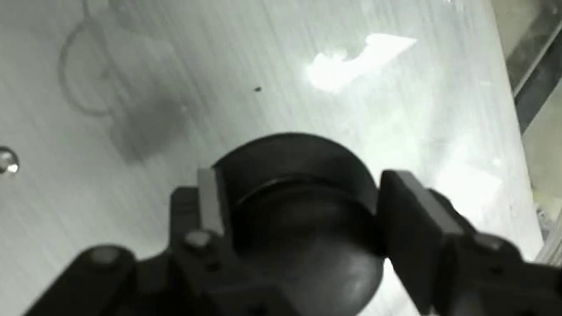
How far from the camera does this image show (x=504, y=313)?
0.104 metres

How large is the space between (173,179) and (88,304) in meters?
0.121

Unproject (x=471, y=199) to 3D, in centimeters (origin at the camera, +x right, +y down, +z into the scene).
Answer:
(8.0, 1.8, 27.7)

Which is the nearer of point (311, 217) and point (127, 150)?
point (311, 217)

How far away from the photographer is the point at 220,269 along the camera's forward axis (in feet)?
0.384

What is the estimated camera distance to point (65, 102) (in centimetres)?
19.5

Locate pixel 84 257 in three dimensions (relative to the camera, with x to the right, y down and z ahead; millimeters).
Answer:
(-38, 20, 115)

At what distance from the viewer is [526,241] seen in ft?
0.982

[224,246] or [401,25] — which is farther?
[401,25]

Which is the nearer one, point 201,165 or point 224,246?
point 224,246

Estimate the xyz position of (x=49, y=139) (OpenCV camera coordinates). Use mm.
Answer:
(-79, -6, 198)

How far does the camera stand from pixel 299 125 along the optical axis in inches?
9.09

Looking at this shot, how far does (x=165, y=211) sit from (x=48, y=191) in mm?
44

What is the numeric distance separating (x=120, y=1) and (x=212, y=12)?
3.1 cm

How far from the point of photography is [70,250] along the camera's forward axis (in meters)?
0.218

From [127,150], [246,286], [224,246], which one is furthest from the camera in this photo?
[127,150]

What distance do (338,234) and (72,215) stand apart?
10.5 centimetres

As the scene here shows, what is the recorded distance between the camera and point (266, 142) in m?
0.172

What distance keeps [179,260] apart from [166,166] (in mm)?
102

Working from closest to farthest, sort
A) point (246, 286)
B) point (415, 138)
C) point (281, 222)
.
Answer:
point (246, 286) < point (281, 222) < point (415, 138)

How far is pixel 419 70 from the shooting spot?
240mm

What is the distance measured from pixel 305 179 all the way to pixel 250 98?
0.212 ft

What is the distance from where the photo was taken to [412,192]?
0.160 meters
